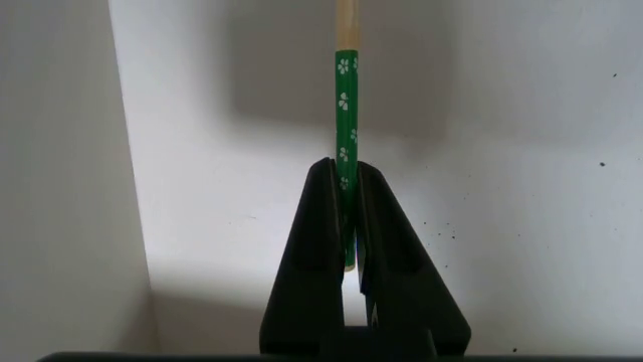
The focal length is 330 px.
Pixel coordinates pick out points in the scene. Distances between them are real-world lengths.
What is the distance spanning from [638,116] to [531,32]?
2.29 inches

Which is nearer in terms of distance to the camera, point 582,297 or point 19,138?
point 19,138

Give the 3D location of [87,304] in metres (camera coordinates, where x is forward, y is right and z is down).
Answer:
(0.151, -0.107, 0.056)

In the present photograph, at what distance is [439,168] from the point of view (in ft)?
0.502

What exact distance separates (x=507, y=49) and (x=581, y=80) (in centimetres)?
3.3

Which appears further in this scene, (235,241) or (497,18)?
(235,241)

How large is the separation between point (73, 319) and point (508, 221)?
205mm

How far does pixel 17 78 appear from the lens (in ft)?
0.359

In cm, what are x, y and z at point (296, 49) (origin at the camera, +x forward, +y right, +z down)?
(13.9, -1.0, -5.6)

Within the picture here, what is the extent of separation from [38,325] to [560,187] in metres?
0.228

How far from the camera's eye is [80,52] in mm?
131

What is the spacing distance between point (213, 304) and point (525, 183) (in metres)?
0.182

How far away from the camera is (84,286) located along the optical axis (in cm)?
14.8

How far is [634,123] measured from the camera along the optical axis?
5.34 inches

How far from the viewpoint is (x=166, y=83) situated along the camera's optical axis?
151 millimetres

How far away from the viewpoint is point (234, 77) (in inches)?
5.79

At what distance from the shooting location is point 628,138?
0.138 meters

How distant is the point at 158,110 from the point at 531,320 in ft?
0.726

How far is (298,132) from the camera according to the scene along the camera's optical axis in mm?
154

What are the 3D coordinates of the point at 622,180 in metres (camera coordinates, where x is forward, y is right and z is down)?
(0.145, 0.135, -0.001)
